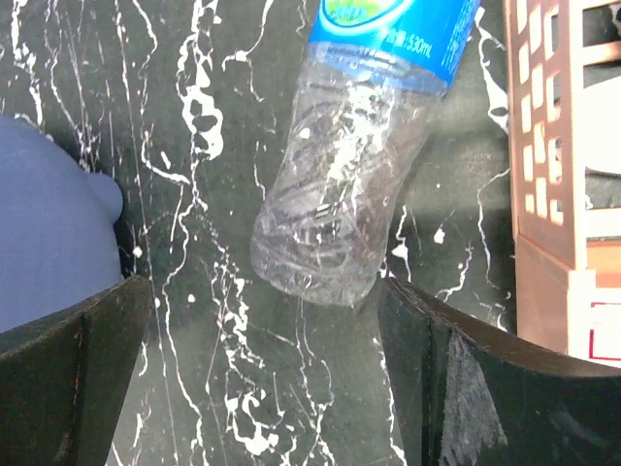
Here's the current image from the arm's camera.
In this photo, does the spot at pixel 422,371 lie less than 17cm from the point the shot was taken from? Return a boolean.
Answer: true
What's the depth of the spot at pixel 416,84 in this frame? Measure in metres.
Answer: 0.166
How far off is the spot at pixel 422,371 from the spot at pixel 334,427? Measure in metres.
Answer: 0.169
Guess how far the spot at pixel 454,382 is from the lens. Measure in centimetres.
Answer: 8.7
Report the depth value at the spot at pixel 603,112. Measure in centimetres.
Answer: 16.7
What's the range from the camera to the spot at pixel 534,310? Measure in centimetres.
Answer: 17.6
